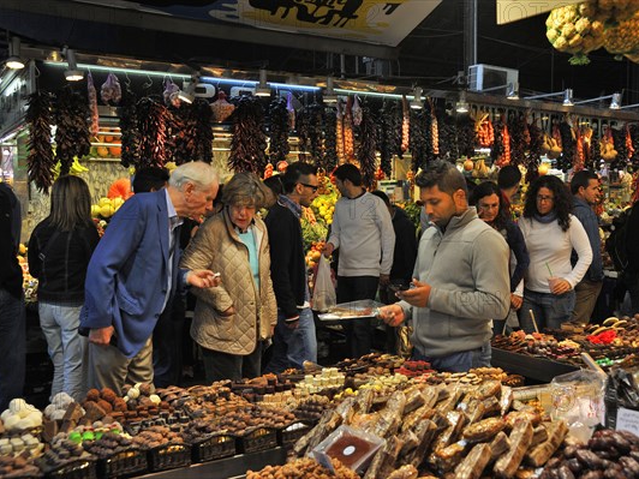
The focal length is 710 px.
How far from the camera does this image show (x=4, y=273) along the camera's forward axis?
17.3ft

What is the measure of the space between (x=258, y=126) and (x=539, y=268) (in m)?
3.10

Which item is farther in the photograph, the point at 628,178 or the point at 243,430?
the point at 628,178

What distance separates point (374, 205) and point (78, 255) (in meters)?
3.10

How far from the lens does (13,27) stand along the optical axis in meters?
9.91

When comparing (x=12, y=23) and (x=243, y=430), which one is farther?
(x=12, y=23)

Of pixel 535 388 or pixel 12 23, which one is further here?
pixel 12 23

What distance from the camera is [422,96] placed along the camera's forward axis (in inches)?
344

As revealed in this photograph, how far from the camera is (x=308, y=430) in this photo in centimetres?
310

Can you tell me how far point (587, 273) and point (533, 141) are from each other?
3000 mm

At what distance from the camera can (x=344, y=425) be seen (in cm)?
259

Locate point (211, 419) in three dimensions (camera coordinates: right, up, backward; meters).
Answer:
(-0.48, -0.80, -3.14)

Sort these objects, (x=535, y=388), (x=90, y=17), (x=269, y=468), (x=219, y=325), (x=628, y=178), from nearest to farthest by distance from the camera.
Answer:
(x=269, y=468)
(x=535, y=388)
(x=219, y=325)
(x=90, y=17)
(x=628, y=178)

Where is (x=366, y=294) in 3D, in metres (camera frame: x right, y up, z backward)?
(0.50, -0.58, -7.38)

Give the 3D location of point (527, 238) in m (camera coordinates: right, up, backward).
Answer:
(1.83, 0.01, -6.16)

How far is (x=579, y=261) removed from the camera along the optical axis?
597cm

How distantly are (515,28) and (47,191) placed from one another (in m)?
14.1

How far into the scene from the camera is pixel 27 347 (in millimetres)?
6099

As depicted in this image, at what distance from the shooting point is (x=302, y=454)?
2.68 meters

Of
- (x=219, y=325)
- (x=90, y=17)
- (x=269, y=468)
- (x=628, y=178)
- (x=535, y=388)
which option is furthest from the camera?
(x=628, y=178)

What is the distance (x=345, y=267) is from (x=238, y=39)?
2585 mm

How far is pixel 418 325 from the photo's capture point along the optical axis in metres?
3.91

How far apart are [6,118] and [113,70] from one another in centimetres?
284
